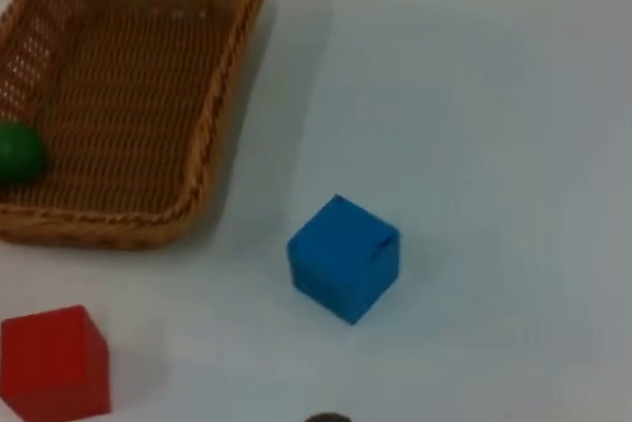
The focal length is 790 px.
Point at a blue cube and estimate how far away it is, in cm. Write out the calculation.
Location: (342, 256)
Edge pixels: (314, 301), (372, 216)
Size in pixels = √((372 - 314)² + (301 - 216)²) = 103 px
Physical size ≈ 6.5 cm
Depth = focal length · physical size / size in pixels = 790 · 6.5 / 103 = 49.9 cm
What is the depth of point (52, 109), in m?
0.611
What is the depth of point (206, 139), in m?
0.514
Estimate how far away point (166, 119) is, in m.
0.597
